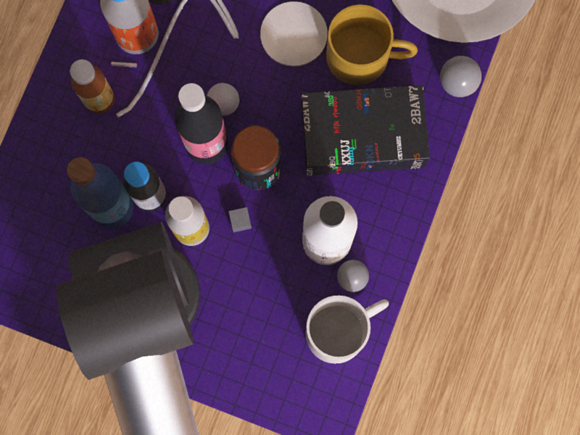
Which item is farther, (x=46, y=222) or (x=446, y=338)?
(x=446, y=338)

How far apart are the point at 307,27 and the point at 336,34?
4.4 cm

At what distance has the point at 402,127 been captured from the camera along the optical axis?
4.751 feet

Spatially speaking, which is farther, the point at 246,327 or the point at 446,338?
the point at 446,338

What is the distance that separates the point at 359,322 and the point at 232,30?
450 millimetres

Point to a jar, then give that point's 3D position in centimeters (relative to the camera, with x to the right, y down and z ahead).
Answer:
(257,157), at (-4.2, -7.7, 137.9)

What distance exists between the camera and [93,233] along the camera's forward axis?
148.3 centimetres

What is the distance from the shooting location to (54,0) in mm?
2397

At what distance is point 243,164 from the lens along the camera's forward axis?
1.377 metres

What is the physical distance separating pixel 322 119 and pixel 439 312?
0.925 m

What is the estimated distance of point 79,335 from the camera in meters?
1.074

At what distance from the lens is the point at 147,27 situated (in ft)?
4.794

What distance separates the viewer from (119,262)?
1193 millimetres

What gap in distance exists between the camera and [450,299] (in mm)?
2275

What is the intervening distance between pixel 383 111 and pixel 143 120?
0.338 meters

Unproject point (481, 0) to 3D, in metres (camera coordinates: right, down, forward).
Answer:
(0.273, -0.310, 1.538)

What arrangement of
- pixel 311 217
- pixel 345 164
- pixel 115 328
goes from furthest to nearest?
pixel 345 164 → pixel 311 217 → pixel 115 328

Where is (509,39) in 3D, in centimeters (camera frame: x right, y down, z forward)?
(48.5, -39.3, 237.9)
